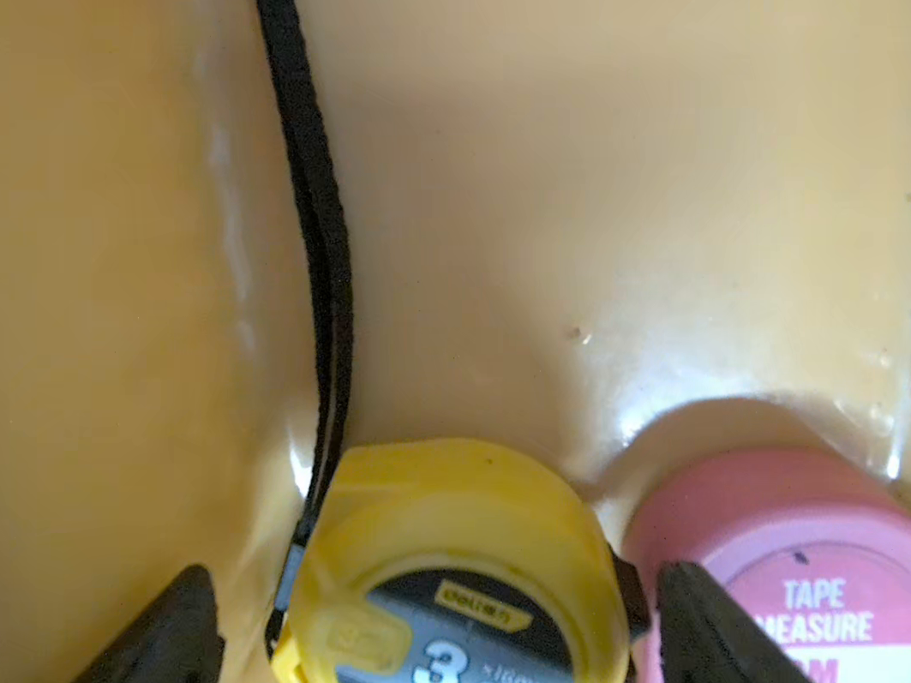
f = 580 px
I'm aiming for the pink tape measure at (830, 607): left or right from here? From what I can see, right.
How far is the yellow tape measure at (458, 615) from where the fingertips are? 5mm in a straight line.
